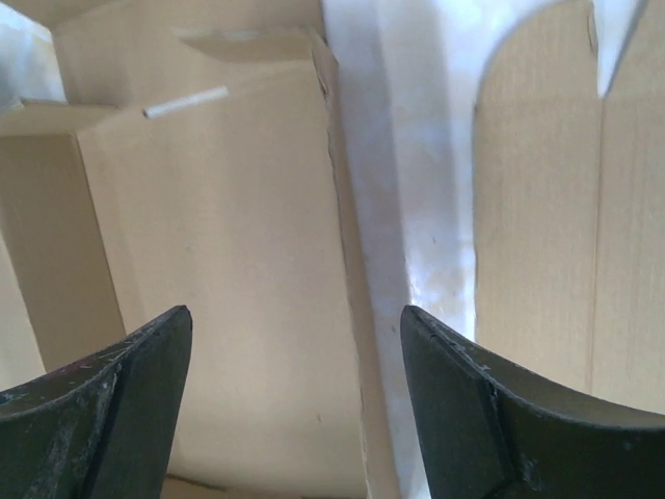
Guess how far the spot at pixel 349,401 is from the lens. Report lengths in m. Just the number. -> 0.260
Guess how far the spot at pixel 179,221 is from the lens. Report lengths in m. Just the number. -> 0.272
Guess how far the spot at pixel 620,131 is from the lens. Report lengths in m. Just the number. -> 0.190
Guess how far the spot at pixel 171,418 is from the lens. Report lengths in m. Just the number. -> 0.121
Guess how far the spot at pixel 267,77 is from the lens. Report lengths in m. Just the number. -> 0.235
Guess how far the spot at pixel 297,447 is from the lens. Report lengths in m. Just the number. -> 0.279
